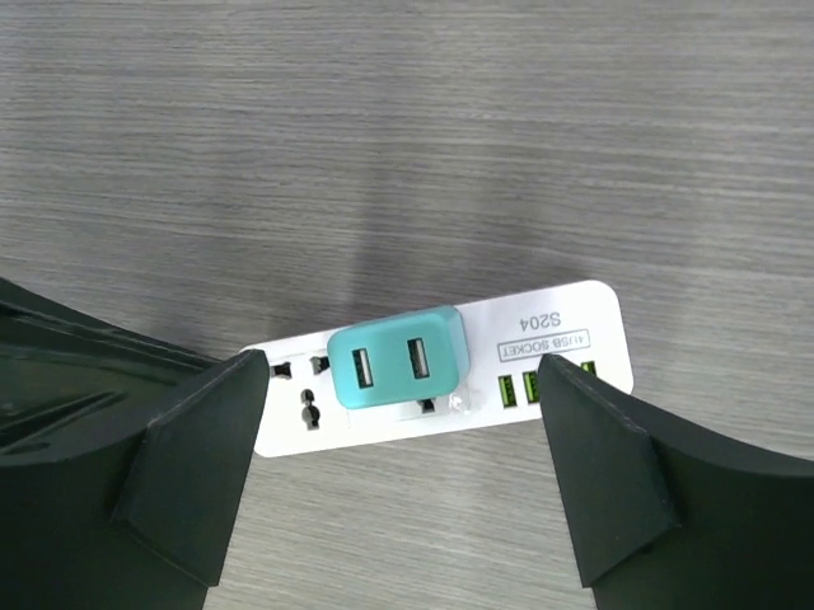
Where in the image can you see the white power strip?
column 547, row 337
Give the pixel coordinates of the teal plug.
column 397, row 359
